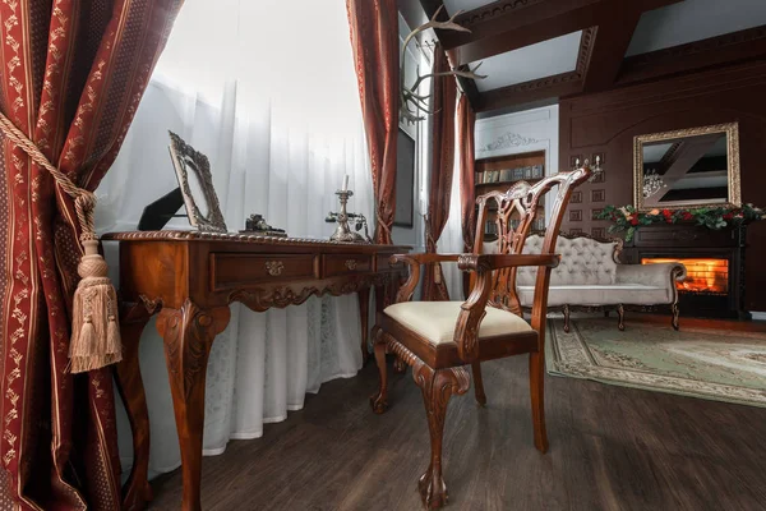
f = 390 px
Given the gold rope tassel at (93, 316) and the spot at pixel (612, 275), the farther one from the lens is the spot at pixel (612, 275).
Relative to the camera, the sofa cushion at (599, 295) sits at a depth of 114 inches.
From the look of it, the wooden armchair at (475, 318) is 42 inches from the camera.
